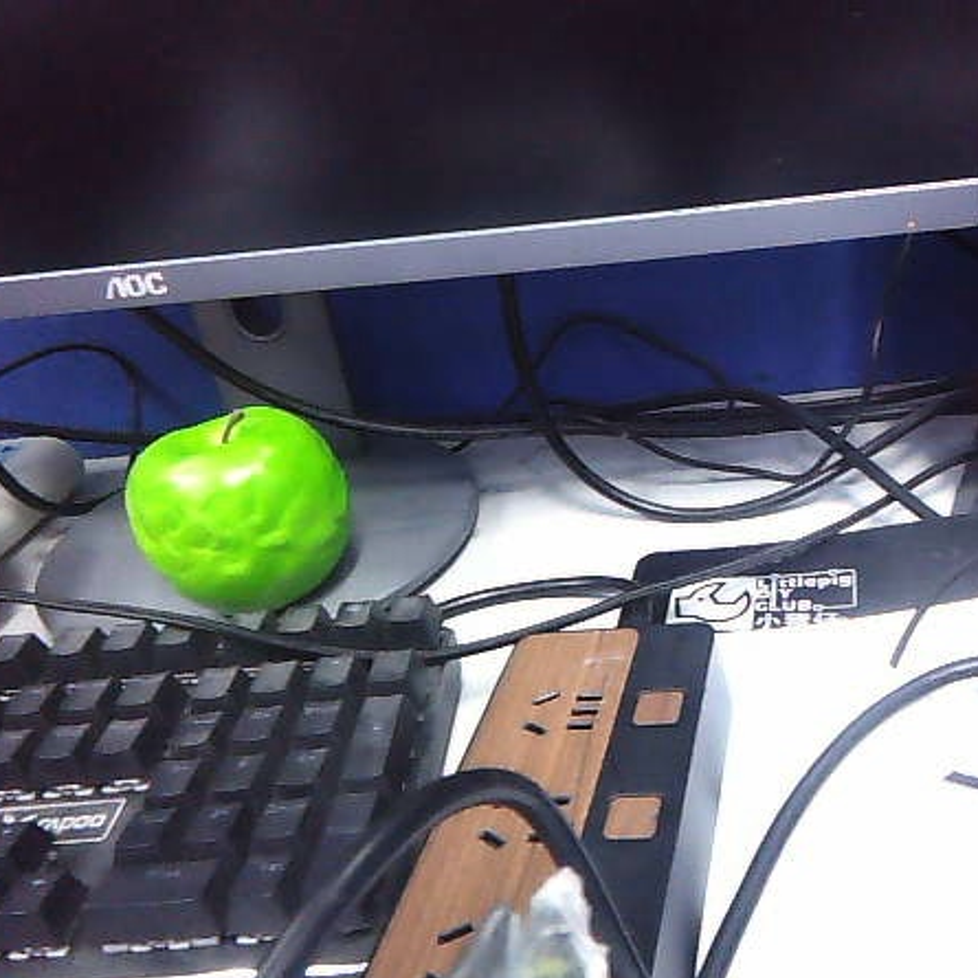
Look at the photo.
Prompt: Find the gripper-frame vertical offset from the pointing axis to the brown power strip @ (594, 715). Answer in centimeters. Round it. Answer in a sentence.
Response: The TCP, moving up or down in the gripper frame to center on the brown power strip @ (594, 715), needs to go 12 cm down.

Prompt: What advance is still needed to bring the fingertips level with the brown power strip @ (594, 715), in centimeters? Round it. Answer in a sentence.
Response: The forward distance from the fingertips along the tool axis to the brown power strip @ (594, 715) is 16 cm.

